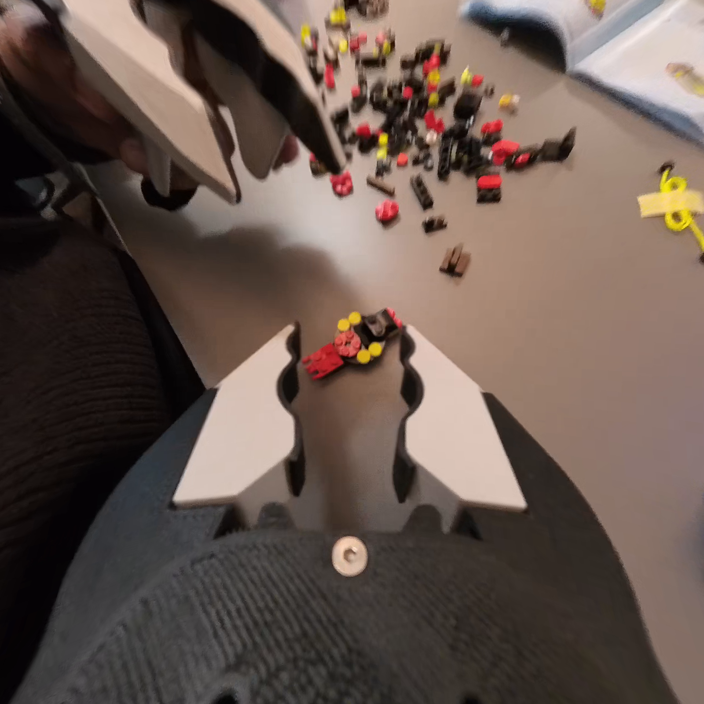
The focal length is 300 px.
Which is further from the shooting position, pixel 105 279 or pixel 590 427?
pixel 105 279

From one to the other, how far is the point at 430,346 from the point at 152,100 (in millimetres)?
119

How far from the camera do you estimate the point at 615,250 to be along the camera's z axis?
18.5 cm

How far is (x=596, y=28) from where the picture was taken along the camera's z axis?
0.740ft

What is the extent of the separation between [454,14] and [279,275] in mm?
302

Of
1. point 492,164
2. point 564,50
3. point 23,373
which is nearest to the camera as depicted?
point 23,373

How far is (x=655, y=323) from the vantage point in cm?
16.9

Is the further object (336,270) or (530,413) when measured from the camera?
(336,270)

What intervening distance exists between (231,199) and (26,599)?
163 millimetres

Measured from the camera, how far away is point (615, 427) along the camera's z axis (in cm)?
15.7

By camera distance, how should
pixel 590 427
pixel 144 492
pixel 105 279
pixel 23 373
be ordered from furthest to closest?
pixel 105 279
pixel 590 427
pixel 23 373
pixel 144 492

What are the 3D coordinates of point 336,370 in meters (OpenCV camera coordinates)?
(-0.010, 0.011, 0.186)

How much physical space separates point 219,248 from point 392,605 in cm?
25.2

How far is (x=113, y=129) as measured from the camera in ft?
0.523

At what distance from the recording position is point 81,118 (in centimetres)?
16.1

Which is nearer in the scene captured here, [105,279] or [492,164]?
[105,279]

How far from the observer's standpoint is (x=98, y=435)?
133mm

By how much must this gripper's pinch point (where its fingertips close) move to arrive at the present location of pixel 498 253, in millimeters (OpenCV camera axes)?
(98, -52, 45)

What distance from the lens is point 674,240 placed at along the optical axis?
18.2 cm

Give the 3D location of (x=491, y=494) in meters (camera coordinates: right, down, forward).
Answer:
(0.030, 0.031, 0.064)

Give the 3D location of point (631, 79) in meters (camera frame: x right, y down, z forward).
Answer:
(0.205, -0.200, 0.217)

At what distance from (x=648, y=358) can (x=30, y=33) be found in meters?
0.337

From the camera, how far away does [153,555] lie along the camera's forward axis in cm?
5.3

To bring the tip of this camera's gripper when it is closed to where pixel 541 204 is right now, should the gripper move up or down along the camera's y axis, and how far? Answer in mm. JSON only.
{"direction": "up", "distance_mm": 87}

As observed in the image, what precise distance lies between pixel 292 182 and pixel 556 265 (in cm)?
20.7

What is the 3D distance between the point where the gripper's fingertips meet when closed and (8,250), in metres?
0.200

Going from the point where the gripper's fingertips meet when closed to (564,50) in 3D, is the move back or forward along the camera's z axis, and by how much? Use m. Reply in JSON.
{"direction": "forward", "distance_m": 0.088}
